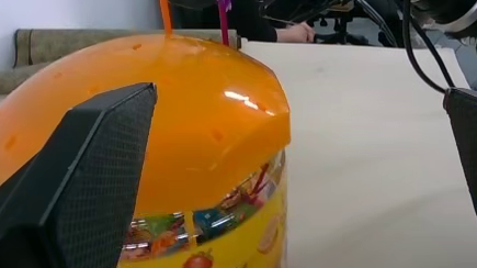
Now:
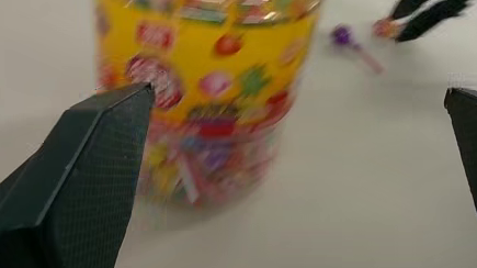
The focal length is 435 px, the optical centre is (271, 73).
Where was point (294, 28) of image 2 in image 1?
[267, 207]
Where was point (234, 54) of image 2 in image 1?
out of view
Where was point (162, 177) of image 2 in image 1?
out of view
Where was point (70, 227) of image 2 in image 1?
on the gripper
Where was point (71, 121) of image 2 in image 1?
on the gripper
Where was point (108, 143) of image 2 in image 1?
on the gripper
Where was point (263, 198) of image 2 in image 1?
out of view
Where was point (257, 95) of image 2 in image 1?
out of view
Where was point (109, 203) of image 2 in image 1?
on the gripper
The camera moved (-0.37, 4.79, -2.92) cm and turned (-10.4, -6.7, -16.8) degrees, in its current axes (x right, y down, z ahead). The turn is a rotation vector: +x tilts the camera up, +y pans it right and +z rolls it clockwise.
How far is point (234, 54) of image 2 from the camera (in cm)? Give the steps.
In image 1: out of view, so can't triangulate
Depth: about 21.1 cm
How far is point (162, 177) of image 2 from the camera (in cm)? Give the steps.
In image 1: out of view, so can't triangulate
Depth: about 27.0 cm
